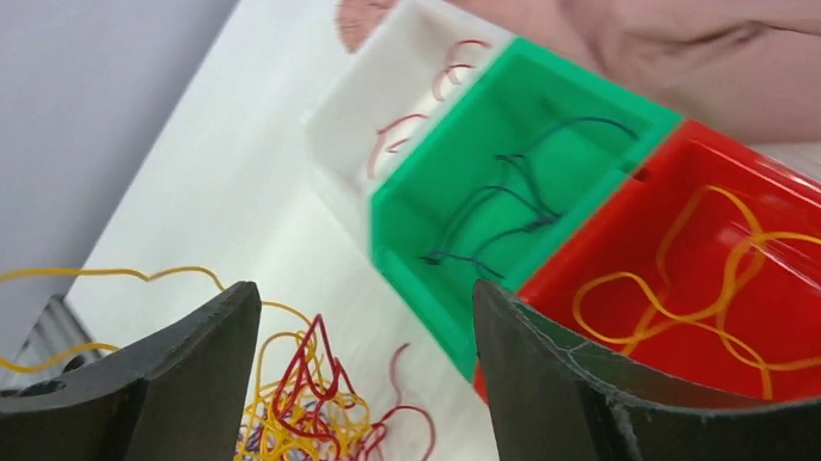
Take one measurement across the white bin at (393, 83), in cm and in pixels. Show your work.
Real span ~ 18.2 cm
Edges: (325, 202), (457, 8)
Span in pixels = sqrt((457 - 325)**2 + (202 - 8)**2) = 235 px
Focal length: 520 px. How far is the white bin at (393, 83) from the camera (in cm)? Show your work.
Distance = focal length * real span / span in pixels = 520 * 18.2 / 235 = 40.3 cm
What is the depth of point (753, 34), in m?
0.293
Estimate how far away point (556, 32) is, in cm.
35.3
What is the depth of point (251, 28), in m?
0.689
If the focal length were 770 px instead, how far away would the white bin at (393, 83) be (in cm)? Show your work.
Distance = focal length * real span / span in pixels = 770 * 18.2 / 235 = 59.6 cm
